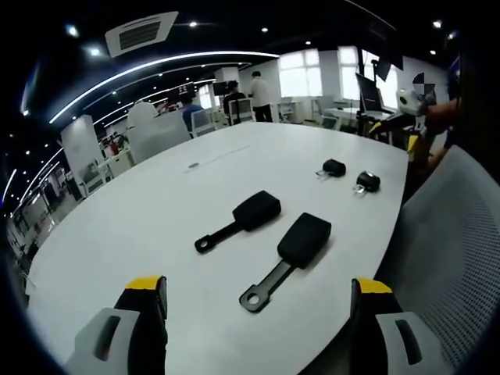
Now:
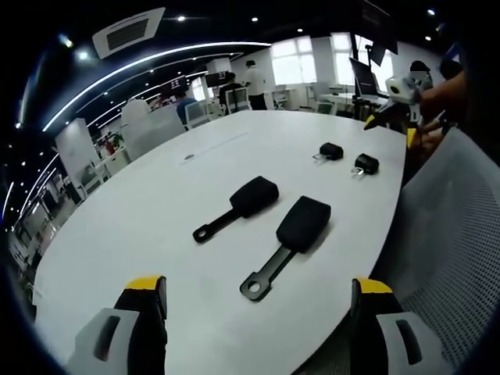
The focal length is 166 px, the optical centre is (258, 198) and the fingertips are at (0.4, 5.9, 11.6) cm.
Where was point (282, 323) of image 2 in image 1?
[279, 335]
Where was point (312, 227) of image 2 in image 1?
[313, 244]
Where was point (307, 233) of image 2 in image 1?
[307, 249]
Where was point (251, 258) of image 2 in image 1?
[251, 272]
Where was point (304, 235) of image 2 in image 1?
[304, 251]
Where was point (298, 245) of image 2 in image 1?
[297, 261]
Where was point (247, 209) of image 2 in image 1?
[249, 223]
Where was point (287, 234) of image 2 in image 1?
[287, 249]
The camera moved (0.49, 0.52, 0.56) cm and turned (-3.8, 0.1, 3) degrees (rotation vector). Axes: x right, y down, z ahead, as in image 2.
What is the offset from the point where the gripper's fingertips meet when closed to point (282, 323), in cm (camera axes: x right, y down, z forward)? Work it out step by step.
Same point in image 1: (279, 335)
Lens distortion: too large to triangulate
Depth by eye ≈ 13.9 cm
Right of the camera ≈ 2.6 cm
Down from the camera ≈ 13.3 cm
From the fingertips = (right, down, depth) - fingertips = (2.6, 13.3, 13.9) - (0.4, 5.9, 11.6) = (2.2, 7.4, 2.3) cm
Between the fingers? no
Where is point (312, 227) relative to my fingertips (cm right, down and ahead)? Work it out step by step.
Same point in image 1: (313, 244)
Lens distortion: small
With the camera's turn undone = (313, 244) rotated by (3.8, -0.1, -3) degrees = (314, 229)
Disparity in x = 314 - 312 = 2 px, too small to triangulate
Depth by eye ≈ 19.8 cm
Right of the camera ≈ 6.8 cm
Down from the camera ≈ 3.6 cm
From the fingertips = (right, down, depth) - fingertips = (6.8, 3.6, 19.8) - (0.4, 5.9, 11.6) = (6.4, -2.3, 8.2) cm
Between the fingers? no
